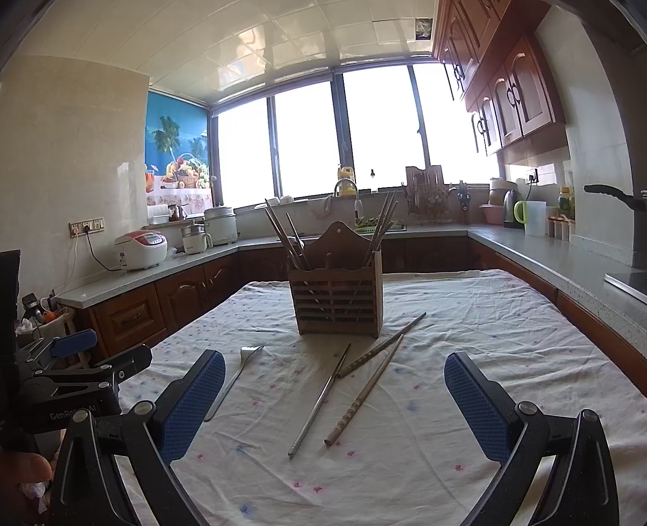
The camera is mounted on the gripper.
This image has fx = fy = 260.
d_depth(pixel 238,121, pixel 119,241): 44.8in
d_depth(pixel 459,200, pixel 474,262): 16.1in
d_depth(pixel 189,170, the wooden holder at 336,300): 66.3in
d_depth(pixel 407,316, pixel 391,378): 6.6in
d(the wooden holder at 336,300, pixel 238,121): 101.2in
